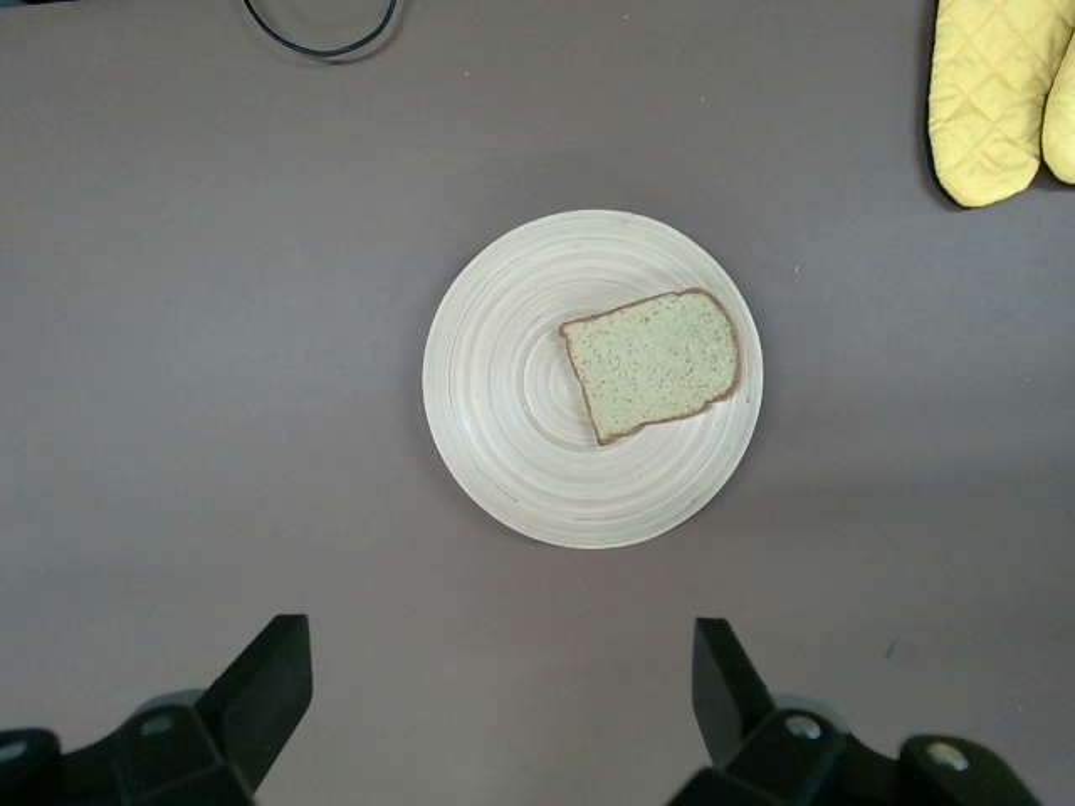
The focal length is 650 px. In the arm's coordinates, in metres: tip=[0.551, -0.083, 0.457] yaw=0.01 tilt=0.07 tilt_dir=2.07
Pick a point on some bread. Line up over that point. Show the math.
Bread: pixel (654, 361)
Spot straight below the gripper: (548, 463)
Offset right in the image ≈ 0.097 m
Offset up in the image ≈ 0.091 m
Image right, in the arm's axes = (cos(yaw), sin(yaw)) = (cos(0.01), sin(0.01)) = (1.000, 0.010)
Image up, in the arm's axes = (-sin(yaw), cos(yaw)) = (-0.010, 1.000)
Move = offset right × image right + offset up × image up = 0.097 × (1.000, 0.010) + 0.091 × (-0.010, 1.000) = (0.096, 0.092) m
Target = tip + move = (0.551, -0.083) + (0.096, 0.092) = (0.647, 0.009) m
Length of the move = √(0.096² + 0.092²) = 0.133 m
Lined up before the move (within 0.02 m)? 0.133 ≥ 0.02, so no
